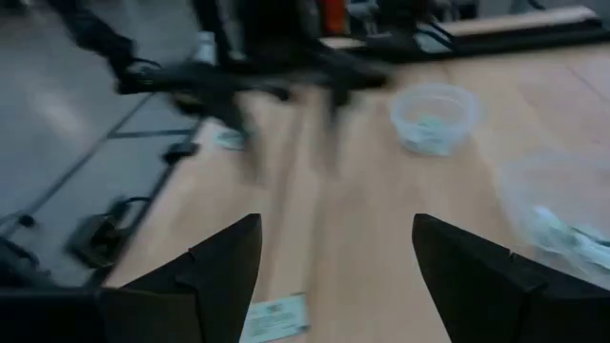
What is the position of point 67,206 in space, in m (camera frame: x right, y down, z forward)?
(-1.307, 0.181, 1.677)

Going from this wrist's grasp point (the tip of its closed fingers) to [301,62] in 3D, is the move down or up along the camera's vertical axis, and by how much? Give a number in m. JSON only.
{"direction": "up", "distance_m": 0.095}

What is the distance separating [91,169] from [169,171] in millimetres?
1836

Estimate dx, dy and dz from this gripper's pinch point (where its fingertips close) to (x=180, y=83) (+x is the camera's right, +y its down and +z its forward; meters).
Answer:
(-0.097, -0.080, 0.103)

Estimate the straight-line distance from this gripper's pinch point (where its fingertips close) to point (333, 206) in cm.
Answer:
24.6

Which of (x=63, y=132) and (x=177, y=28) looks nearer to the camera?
(x=63, y=132)

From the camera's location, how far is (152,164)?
72.44 inches

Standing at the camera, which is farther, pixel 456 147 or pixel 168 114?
pixel 168 114

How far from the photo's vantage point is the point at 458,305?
80 millimetres

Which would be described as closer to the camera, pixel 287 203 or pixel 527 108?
pixel 287 203

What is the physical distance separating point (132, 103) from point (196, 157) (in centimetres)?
245.9

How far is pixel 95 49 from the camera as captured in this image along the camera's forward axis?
1.988 ft

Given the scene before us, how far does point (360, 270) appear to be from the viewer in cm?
29.0

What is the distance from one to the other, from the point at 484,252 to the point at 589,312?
1.08 inches

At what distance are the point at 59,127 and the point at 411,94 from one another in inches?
112.87

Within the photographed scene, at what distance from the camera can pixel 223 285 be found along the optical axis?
0.071m

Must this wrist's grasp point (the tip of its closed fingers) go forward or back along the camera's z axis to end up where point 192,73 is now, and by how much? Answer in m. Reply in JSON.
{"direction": "forward", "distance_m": 0.104}

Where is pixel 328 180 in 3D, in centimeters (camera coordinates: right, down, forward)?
(2.8, 0.9, 38.5)

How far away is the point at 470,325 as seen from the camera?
0.246ft

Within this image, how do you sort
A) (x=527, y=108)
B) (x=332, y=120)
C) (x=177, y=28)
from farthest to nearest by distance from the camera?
1. (x=177, y=28)
2. (x=527, y=108)
3. (x=332, y=120)

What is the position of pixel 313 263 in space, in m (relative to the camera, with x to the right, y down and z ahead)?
(0.007, 0.089, 0.304)

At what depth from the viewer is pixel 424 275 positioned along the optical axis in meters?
0.097

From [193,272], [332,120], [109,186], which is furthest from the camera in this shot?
[109,186]

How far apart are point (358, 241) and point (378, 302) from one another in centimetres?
6.5

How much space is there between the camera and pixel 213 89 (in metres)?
0.212

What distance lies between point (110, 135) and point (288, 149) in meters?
2.233

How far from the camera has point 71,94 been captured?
285.9 centimetres
